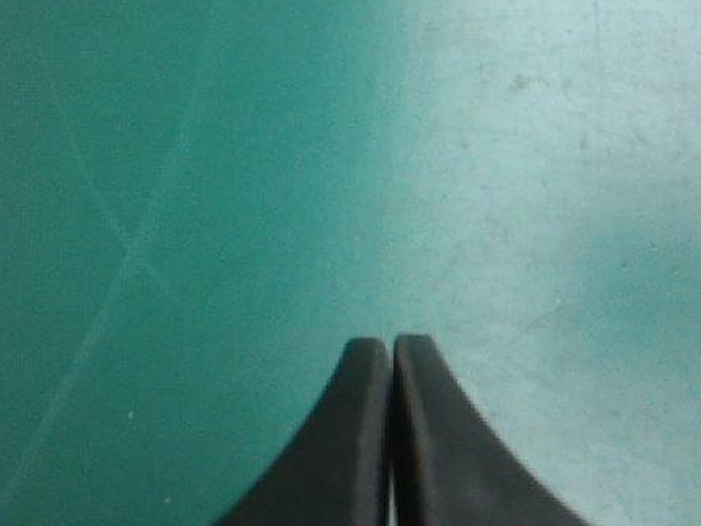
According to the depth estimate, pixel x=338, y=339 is 0.261 metres from the camera.
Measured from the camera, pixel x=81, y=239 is 0.274 metres away.
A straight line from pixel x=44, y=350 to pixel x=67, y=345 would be 0.007 metres long.
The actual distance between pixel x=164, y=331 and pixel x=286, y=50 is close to 0.122 metres.
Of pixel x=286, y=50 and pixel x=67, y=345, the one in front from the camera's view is pixel x=67, y=345.
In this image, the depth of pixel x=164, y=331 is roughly 0.262 metres.
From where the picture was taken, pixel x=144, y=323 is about 0.263 metres away.
